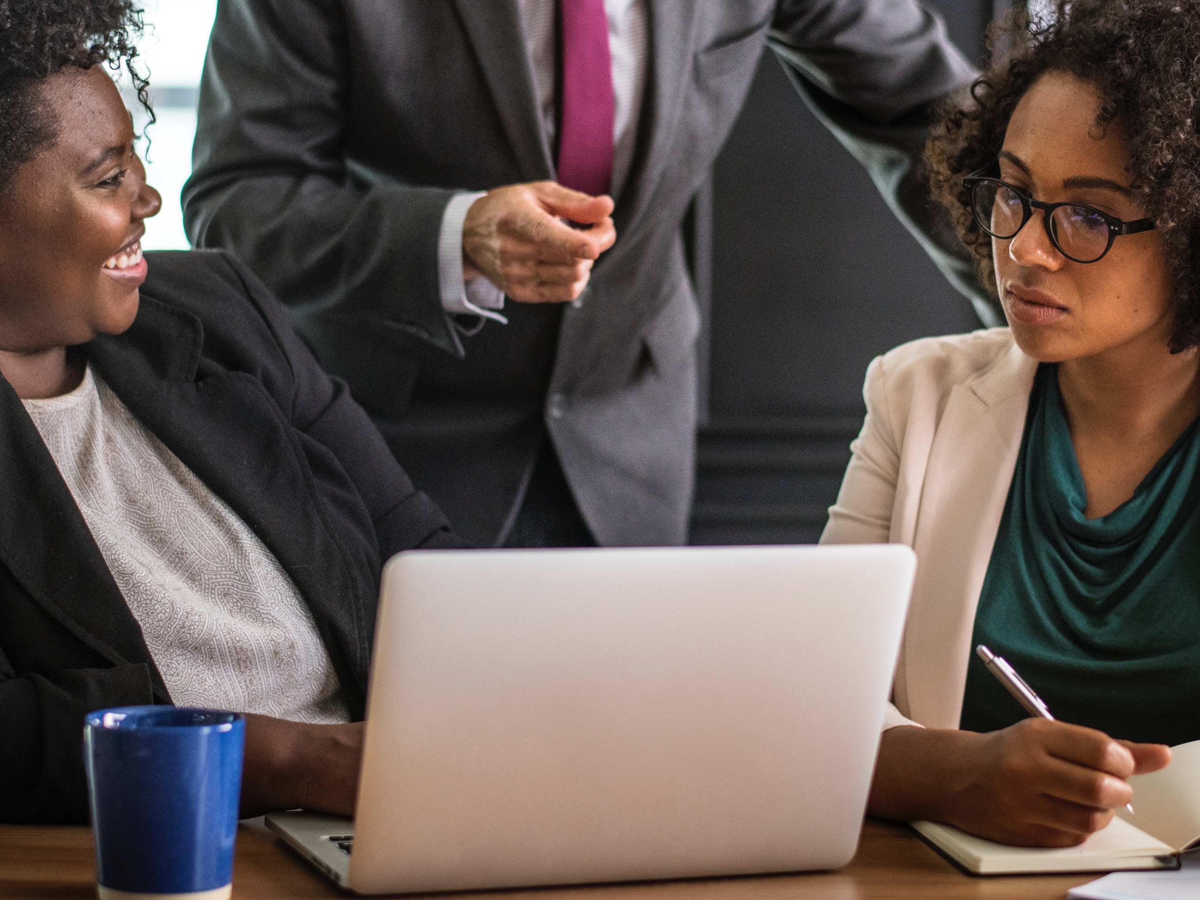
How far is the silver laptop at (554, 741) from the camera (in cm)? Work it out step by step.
Edges: (268, 818), (863, 806)
True span ≈ 33.9 cm
Span in pixels = √((863 - 268)² + (818 - 806)²) = 595 px
Focal length ≈ 3880 px
Depth = focal length · true span / span in pixels = 3880 · 33.9 / 595 = 221.1 cm
